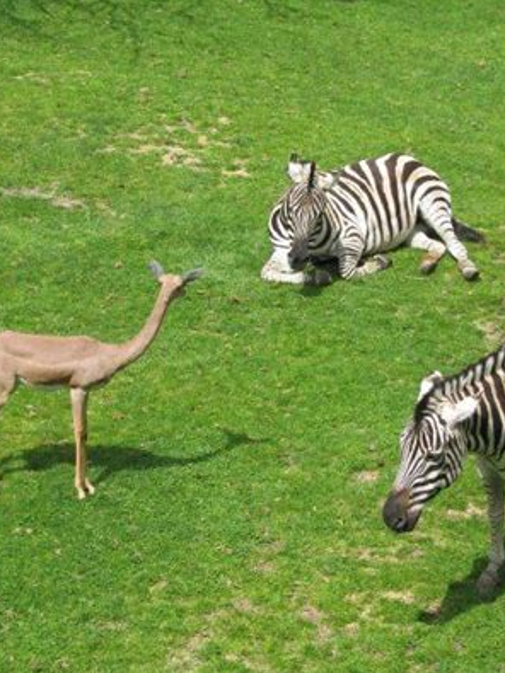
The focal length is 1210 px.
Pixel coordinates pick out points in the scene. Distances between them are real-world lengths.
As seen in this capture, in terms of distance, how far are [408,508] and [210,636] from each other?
2168mm

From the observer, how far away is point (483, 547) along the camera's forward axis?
35.2 ft

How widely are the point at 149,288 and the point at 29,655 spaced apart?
6.46 metres

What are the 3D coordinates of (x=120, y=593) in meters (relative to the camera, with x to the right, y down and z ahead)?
(-1.11, 2.16, 10.18)

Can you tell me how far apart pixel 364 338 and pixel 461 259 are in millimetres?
2321

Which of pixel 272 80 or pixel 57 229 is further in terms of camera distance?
pixel 272 80

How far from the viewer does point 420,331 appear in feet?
47.7

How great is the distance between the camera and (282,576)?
34.1ft

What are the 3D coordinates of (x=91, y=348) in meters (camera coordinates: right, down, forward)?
(-1.47, 0.11, 11.04)

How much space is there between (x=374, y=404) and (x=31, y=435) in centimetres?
362

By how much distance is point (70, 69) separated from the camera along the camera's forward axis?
21.6m

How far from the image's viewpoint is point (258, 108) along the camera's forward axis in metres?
20.7

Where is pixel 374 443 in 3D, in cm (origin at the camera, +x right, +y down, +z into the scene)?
(124, 109, 1227)

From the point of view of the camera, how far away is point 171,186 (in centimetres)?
1789

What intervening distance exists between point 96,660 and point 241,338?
5.57 metres

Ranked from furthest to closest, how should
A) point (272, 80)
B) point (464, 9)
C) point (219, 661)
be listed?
point (464, 9), point (272, 80), point (219, 661)

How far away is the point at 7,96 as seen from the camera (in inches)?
807

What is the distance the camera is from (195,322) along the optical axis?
14676 millimetres

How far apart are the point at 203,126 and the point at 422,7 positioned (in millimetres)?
8190

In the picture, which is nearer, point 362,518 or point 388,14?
point 362,518

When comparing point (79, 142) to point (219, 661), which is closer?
point (219, 661)

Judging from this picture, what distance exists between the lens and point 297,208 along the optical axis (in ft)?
50.2

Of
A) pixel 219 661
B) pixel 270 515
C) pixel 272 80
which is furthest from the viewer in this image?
pixel 272 80
